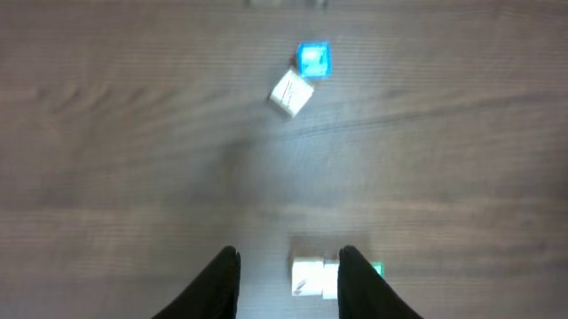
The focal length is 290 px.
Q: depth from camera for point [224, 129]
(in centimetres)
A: 29.5 cm
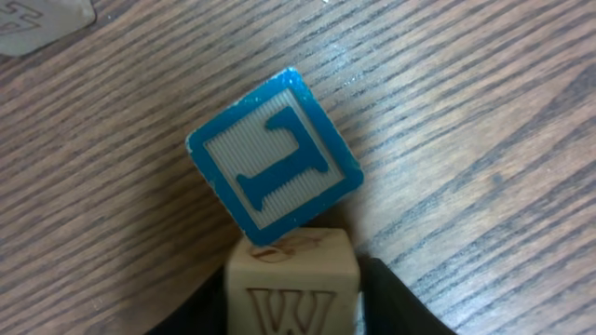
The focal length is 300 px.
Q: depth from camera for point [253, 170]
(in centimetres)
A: 6.4 cm
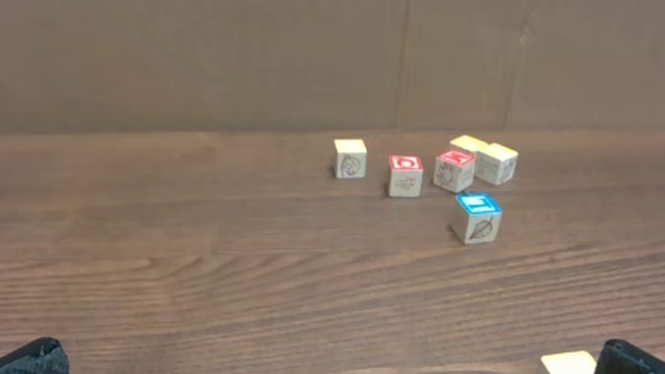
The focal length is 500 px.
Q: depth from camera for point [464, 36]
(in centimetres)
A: 58.9 cm
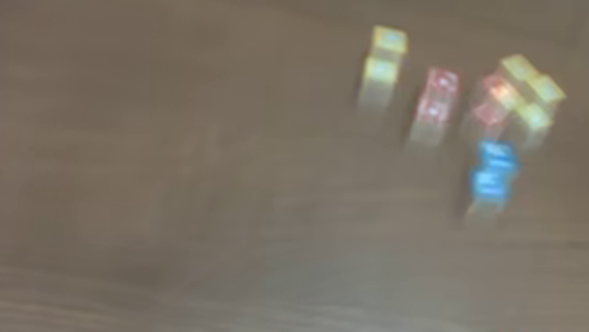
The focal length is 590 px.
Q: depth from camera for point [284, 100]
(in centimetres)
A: 52.7 cm
